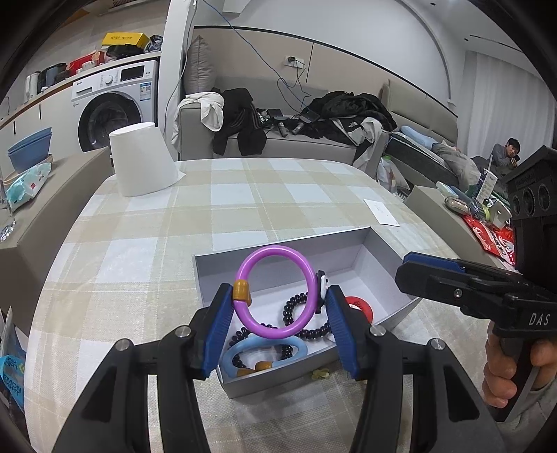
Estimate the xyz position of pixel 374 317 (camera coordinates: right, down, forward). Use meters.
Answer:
(0.100, 0.084, 0.198)

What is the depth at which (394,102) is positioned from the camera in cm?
167.8

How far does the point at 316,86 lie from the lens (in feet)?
4.95

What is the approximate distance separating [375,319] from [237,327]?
138mm

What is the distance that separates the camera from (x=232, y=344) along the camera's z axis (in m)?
0.16

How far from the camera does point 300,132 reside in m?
1.21

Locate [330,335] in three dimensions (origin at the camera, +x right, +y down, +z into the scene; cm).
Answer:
(4.9, 9.0, 18.1)

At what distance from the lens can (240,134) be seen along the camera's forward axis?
1041 mm

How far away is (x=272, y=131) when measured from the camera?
1.16 meters

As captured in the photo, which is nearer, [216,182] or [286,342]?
[286,342]

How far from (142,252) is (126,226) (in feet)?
0.23

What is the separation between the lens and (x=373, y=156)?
131.8cm

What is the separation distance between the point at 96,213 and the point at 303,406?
0.39 metres

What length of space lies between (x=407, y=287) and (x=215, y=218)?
0.855ft

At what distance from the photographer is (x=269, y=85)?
1.36m

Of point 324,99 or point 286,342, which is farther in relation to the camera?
point 324,99

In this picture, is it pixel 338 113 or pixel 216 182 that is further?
pixel 338 113
